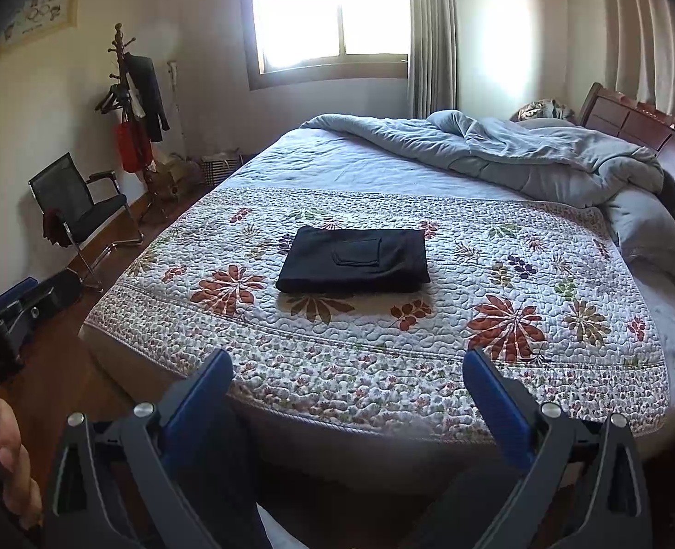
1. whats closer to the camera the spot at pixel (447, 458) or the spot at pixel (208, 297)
spot at pixel (447, 458)
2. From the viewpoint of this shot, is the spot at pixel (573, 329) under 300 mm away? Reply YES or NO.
NO
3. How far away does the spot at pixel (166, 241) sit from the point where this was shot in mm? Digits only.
827
